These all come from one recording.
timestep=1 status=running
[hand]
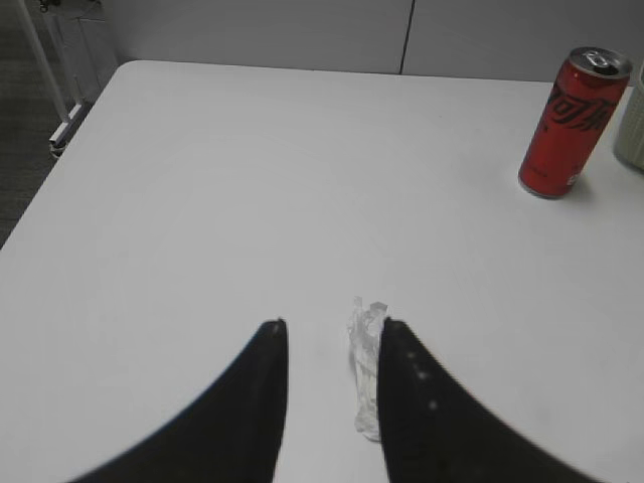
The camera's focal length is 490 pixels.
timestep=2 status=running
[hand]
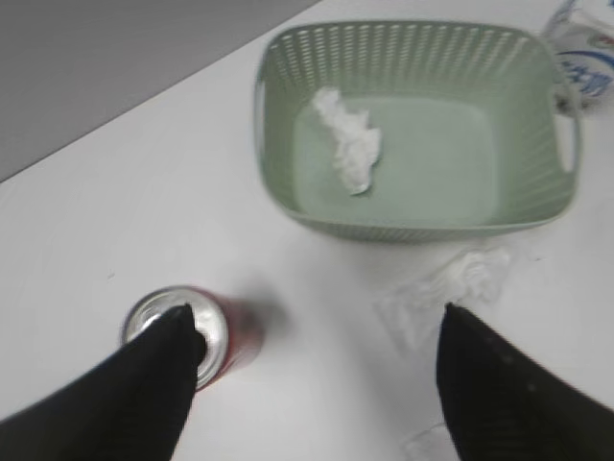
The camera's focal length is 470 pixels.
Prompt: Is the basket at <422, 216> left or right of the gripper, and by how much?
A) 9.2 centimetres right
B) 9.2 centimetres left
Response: A)

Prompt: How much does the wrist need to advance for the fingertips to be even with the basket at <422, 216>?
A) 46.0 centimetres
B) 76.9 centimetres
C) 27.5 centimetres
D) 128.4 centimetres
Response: C)

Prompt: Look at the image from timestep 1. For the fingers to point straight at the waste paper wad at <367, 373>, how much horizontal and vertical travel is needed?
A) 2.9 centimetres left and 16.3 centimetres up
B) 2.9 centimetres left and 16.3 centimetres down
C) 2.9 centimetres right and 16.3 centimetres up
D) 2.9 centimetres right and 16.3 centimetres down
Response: D)

